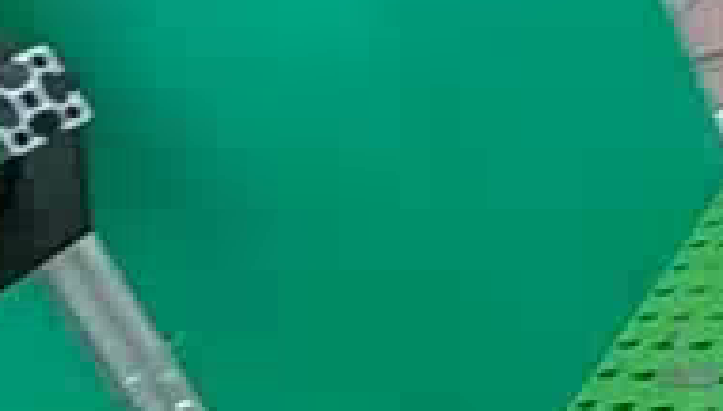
Range to point column 66, row 28?
Answer: approx. 0.662 metres
Range to point column 237, row 313?
Answer: approx. 0.704 metres
Range to point column 298, row 1?
Answer: approx. 0.772 metres
Range to point column 207, row 215?
Answer: approx. 0.701 metres
Range to point column 690, row 36?
Answer: approx. 2.163 metres
